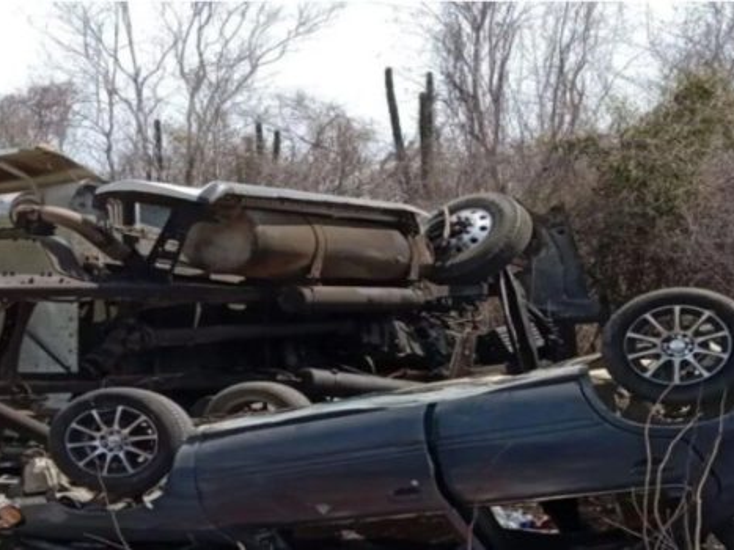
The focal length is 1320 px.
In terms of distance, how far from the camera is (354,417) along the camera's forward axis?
430cm

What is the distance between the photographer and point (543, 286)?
31.3ft

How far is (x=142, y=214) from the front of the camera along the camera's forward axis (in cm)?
782

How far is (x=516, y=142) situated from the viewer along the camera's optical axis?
63.0 feet

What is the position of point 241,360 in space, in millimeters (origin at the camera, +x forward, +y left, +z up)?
(8028, 767, -523)

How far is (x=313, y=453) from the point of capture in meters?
4.27

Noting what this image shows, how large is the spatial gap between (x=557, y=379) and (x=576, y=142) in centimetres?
1025

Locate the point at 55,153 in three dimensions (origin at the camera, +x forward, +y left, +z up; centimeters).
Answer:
(836, 199, 78)

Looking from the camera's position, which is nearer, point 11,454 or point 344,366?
point 11,454

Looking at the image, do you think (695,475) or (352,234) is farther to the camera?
(352,234)

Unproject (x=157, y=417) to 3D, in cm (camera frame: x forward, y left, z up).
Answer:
(464, 74, -50)

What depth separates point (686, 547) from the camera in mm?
3966

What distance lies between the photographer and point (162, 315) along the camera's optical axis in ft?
25.0

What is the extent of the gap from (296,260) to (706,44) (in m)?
17.6

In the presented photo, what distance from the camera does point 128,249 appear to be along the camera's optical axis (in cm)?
711

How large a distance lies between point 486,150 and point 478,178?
5.86 feet

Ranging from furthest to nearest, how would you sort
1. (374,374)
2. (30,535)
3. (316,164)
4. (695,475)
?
(316,164) → (374,374) → (30,535) → (695,475)

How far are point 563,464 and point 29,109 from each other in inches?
1172

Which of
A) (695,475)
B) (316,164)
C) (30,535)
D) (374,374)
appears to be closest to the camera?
(695,475)

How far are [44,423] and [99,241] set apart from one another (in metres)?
1.02

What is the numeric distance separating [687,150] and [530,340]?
15.4ft

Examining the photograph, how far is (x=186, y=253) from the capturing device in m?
7.34
